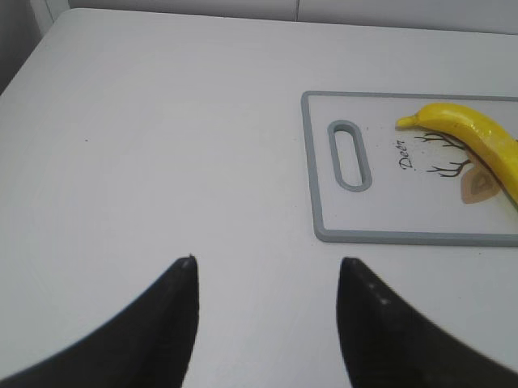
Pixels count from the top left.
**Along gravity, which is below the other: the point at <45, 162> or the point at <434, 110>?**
It's the point at <45, 162>.

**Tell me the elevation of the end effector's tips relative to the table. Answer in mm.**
The tips are 220 millimeters up.

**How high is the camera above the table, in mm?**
The camera is at 333 millimeters.

